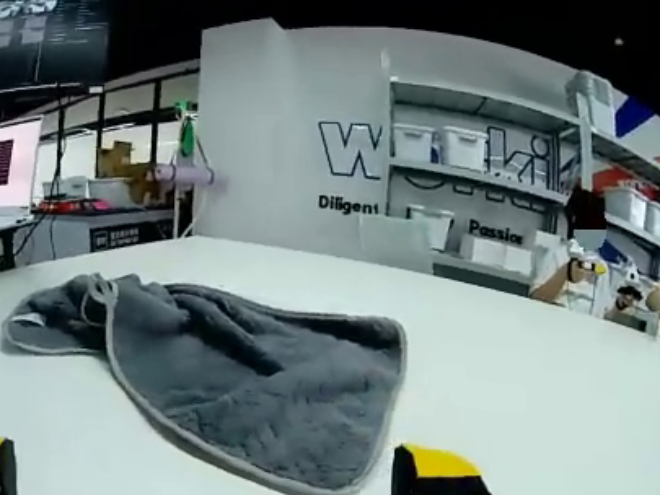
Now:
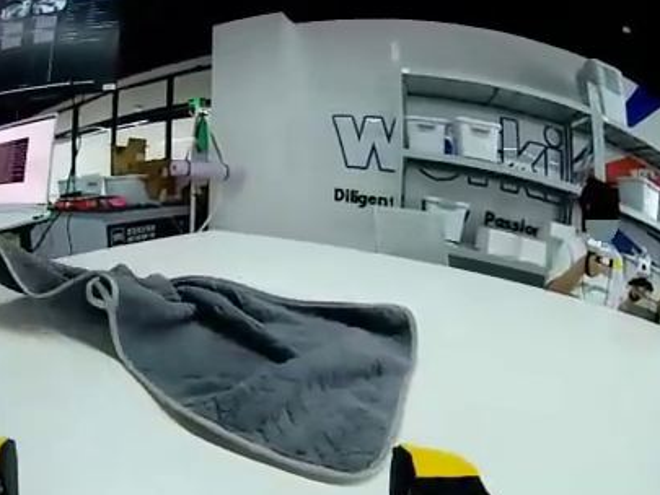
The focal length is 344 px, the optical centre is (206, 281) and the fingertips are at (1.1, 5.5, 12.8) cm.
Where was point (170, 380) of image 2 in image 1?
[156, 391]
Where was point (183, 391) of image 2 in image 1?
[167, 403]
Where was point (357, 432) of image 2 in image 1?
[341, 448]
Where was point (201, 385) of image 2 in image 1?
[186, 396]
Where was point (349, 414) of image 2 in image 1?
[333, 429]
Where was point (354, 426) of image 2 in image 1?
[337, 442]
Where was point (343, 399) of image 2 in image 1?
[328, 414]
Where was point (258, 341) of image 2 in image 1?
[246, 352]
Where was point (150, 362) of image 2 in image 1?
[139, 372]
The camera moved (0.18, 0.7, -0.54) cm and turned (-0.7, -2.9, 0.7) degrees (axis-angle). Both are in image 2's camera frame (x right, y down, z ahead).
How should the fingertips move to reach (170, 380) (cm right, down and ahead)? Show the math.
In image 1: (156, 391)
Lens distortion: small
With the camera's turn undone = (156, 391) rotated by (0.7, 2.9, -0.7) degrees = (175, 386)
Disparity in y = 386 - 380 = 6 px, too small to triangulate
Depth by eye: about 31.5 cm
Right of the camera: about -3.4 cm
Down from the camera: about 9.4 cm
From the fingertips = (right, down, depth) - fingertips = (-3.4, 9.4, 31.5) - (1.1, 5.5, 12.8) = (-4.5, 3.9, 18.7) cm
Is that point where the fingertips would close? no
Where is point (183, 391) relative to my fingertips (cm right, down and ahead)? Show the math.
In image 1: (167, 403)
Lens distortion: small
With the camera's turn undone = (167, 403) rotated by (0.7, 2.9, -0.7) degrees = (186, 398)
Disparity in y = 398 - 391 = 7 px, too small to triangulate
Depth by eye: about 29.7 cm
Right of the camera: about -2.0 cm
Down from the camera: about 9.9 cm
From the fingertips = (right, down, depth) - fingertips = (-2.0, 9.9, 29.7) - (1.1, 5.5, 12.8) = (-3.1, 4.4, 16.9) cm
Is that point where the fingertips would close? no
